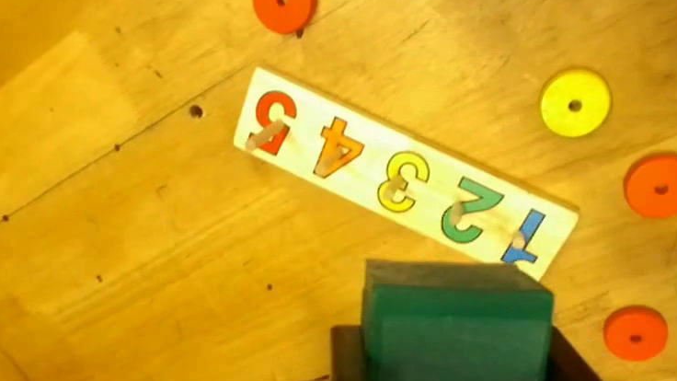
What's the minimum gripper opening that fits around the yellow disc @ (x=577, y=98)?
3.6 centimetres
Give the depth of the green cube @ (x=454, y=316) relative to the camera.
14.7 centimetres
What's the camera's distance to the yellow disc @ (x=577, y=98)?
37.2 centimetres
